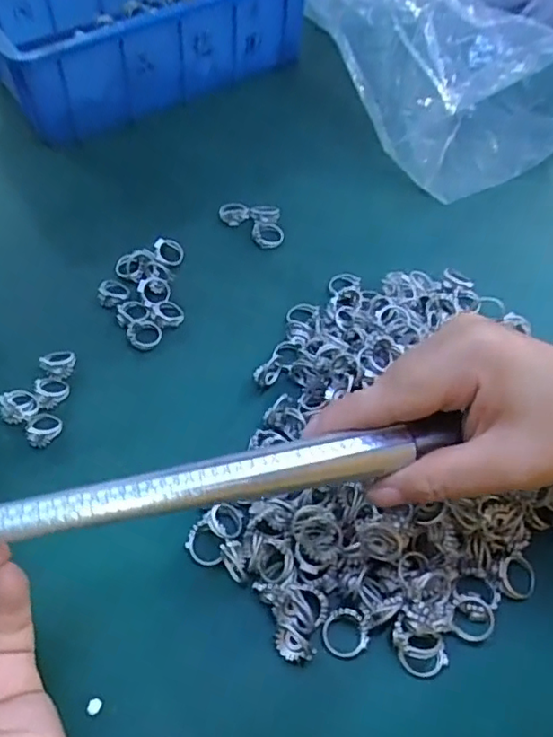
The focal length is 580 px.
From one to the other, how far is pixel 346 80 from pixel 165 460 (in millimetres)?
367

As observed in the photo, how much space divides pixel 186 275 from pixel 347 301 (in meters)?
0.12

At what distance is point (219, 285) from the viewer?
424mm

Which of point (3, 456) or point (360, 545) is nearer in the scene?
point (360, 545)

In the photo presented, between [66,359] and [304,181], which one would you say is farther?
[304,181]

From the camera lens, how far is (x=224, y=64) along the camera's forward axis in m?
0.56

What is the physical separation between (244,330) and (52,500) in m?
0.22

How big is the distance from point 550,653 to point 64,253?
0.41m

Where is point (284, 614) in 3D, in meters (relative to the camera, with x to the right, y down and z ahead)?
(0.004, 0.123, 0.283)

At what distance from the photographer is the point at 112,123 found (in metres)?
0.51

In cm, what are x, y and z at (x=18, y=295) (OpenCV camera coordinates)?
(-19.1, -5.4, 41.8)

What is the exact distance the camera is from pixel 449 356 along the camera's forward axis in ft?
0.77

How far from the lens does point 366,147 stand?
49.7cm

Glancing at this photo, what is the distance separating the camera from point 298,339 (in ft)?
1.26

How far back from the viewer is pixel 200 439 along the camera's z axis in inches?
13.66

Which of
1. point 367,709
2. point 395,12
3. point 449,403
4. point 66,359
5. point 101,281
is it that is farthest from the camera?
point 395,12

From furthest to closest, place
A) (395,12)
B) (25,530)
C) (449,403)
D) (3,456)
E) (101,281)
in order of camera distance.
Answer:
(395,12) > (101,281) > (3,456) > (449,403) > (25,530)

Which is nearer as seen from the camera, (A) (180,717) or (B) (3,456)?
(A) (180,717)

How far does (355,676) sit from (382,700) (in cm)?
1.6

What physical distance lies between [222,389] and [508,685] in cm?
22.2

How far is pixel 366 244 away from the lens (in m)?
0.44

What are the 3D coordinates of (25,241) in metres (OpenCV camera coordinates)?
(-0.200, -0.100, 0.453)

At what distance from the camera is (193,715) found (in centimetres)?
26.0
